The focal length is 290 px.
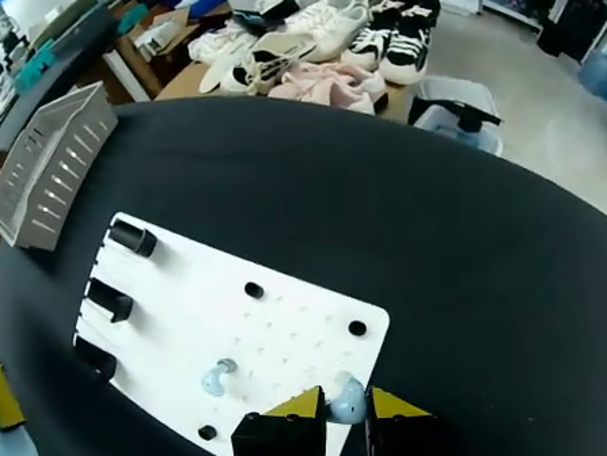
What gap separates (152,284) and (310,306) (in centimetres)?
14.6

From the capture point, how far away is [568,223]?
0.637 ft

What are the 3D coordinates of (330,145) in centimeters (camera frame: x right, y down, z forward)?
(2.3, -7.8, 26.0)

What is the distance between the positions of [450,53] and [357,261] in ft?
6.253

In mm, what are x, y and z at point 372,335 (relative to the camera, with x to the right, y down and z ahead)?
(48, 75, 185)

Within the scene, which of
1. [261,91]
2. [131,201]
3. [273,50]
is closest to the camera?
[131,201]

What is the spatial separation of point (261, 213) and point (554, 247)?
0.269 meters

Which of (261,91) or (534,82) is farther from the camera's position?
(534,82)

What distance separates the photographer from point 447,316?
0.185 meters

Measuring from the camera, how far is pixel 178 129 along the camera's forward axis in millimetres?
314

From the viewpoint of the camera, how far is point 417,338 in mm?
183

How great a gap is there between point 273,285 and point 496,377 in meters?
0.188

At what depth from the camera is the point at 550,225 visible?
0.645 feet

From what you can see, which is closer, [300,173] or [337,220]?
[337,220]

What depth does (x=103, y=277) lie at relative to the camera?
0.812ft

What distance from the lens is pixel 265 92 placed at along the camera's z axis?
65.4cm

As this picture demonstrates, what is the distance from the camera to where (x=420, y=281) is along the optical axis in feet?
0.653

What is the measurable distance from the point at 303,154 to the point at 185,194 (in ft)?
0.398

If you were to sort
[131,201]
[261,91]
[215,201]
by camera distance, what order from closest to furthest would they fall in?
[215,201] → [131,201] → [261,91]

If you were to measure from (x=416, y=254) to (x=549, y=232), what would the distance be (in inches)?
5.55

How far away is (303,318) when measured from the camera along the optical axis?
0.648ft

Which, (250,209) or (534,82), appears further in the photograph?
(534,82)

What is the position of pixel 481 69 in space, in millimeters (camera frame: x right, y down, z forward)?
(1028, -1063, 1346)
